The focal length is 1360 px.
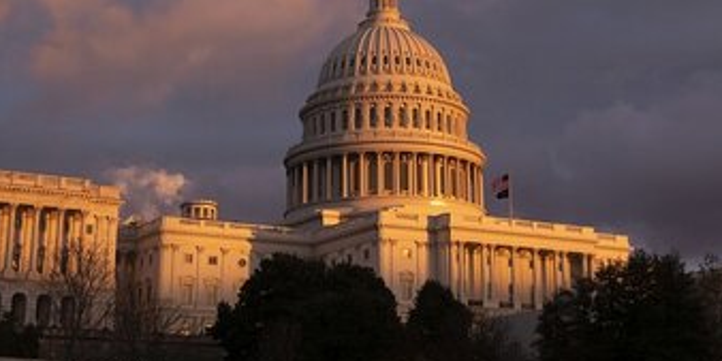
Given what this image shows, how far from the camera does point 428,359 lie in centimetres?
7552

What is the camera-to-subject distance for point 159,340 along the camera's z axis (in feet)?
244

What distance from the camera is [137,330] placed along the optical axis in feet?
228

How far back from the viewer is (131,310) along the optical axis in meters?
76.3

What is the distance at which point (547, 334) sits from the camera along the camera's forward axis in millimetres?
65114

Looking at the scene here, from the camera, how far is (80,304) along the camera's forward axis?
80.2m

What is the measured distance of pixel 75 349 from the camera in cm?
7722

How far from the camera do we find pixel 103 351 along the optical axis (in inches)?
3051
